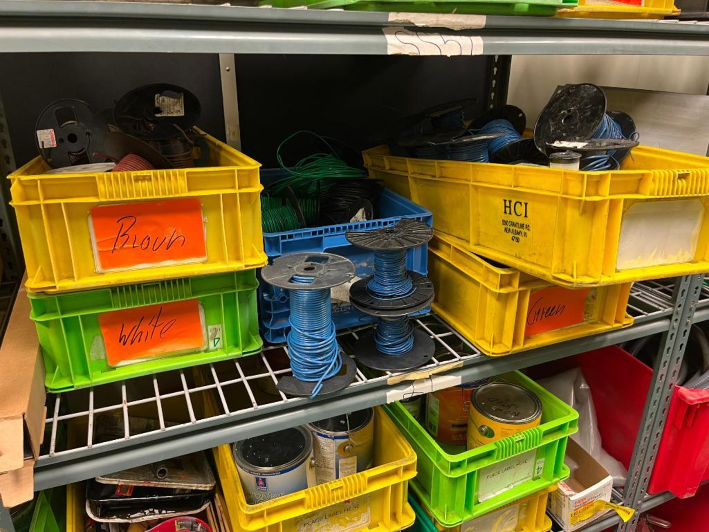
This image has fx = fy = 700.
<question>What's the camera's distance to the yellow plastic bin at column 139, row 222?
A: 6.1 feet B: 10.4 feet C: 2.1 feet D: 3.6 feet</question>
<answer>D</answer>
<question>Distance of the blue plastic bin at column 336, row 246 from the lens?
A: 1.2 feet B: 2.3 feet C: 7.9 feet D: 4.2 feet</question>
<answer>D</answer>
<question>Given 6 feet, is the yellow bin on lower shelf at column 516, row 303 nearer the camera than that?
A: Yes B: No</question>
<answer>A</answer>
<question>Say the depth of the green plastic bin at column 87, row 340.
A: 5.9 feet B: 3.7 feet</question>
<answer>B</answer>
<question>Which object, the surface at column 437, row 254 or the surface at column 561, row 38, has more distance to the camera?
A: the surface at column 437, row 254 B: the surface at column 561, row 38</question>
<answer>A</answer>
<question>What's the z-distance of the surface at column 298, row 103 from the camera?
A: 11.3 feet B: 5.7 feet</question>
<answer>B</answer>
